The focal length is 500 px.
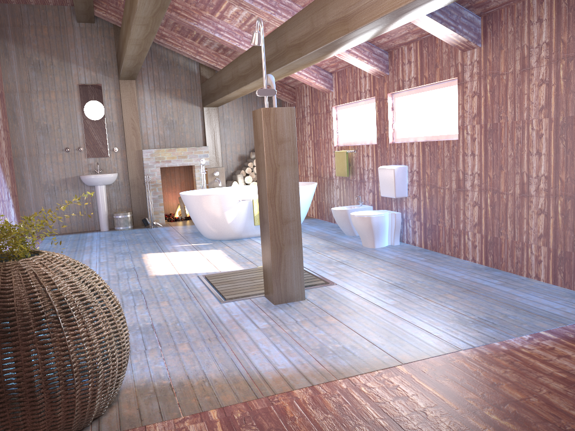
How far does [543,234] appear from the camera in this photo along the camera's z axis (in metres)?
3.93

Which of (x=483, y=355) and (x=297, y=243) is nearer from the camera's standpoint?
(x=483, y=355)

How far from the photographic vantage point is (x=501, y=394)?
2.28m

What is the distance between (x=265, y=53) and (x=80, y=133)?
13.9ft

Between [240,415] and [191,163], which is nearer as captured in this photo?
[240,415]

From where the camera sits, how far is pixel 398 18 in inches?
128

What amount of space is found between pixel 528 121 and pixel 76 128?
686cm

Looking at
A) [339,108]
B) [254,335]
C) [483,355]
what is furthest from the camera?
[339,108]

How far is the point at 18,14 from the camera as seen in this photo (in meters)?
7.71

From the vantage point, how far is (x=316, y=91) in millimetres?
7795

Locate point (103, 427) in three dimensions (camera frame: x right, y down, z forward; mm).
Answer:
(-813, 939, 2201)

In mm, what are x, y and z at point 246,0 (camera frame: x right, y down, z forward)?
(-427, -2229, 5155)

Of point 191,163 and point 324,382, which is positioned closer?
point 324,382

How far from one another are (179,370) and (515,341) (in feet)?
6.28

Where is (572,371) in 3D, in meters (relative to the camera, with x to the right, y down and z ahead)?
(1.41, 0.77, 2.46)

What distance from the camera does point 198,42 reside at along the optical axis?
7952 mm

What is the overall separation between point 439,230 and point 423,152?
2.80 feet

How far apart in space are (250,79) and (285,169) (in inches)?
105

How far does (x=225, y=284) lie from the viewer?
4423mm

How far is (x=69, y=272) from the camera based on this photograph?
226cm

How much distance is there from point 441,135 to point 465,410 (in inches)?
136

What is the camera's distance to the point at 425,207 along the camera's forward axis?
5.38 meters

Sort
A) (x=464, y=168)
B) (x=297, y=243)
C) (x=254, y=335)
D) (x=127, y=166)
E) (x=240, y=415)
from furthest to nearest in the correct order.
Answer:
1. (x=127, y=166)
2. (x=464, y=168)
3. (x=297, y=243)
4. (x=254, y=335)
5. (x=240, y=415)
